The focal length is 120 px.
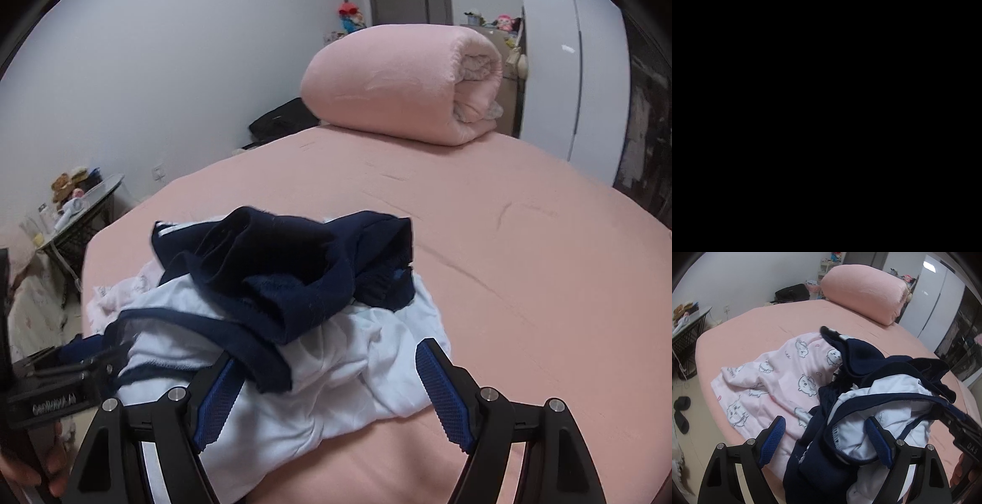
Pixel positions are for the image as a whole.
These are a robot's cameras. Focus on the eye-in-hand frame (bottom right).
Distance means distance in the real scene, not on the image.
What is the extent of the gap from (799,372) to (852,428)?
0.144 metres

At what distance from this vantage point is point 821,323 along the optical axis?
1.411 ft

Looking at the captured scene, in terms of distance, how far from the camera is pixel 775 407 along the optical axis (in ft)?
0.460

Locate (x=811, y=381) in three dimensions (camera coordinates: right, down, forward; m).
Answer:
(-0.022, -0.008, 0.212)

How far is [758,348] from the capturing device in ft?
0.850

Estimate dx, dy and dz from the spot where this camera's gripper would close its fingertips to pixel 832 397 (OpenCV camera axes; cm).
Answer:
(1.1, -1.9, 4.1)

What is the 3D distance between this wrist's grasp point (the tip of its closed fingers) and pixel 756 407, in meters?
0.086

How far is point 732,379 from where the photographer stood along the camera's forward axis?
0.150 meters

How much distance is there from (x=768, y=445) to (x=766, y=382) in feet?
0.318

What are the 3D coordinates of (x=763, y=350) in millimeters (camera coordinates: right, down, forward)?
(-146, -85, 257)

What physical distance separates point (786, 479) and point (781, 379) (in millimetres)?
152

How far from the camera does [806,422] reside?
0.137 meters

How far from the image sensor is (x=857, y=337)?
427 mm

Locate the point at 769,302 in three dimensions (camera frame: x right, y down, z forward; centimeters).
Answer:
(-76.8, -115.3, 125.1)

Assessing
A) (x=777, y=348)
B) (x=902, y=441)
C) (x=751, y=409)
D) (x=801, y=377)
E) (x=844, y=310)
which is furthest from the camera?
(x=844, y=310)

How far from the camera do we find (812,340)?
253 mm

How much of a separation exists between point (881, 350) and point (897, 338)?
335mm

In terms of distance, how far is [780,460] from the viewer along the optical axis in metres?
0.119

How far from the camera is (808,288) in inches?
55.40

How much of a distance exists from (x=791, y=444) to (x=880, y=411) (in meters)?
0.106

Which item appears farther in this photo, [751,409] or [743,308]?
[743,308]

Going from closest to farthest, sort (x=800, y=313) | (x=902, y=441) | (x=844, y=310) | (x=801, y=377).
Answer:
(x=902, y=441) → (x=801, y=377) → (x=800, y=313) → (x=844, y=310)

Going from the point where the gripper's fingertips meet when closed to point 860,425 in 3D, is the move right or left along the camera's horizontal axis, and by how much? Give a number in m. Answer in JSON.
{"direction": "right", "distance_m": 0.034}

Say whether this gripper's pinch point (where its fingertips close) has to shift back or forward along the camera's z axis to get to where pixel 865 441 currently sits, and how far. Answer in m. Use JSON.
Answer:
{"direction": "back", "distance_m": 0.033}

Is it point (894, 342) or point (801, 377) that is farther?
point (894, 342)

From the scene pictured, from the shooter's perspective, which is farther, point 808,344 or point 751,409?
point 808,344

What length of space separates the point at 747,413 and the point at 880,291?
775 mm
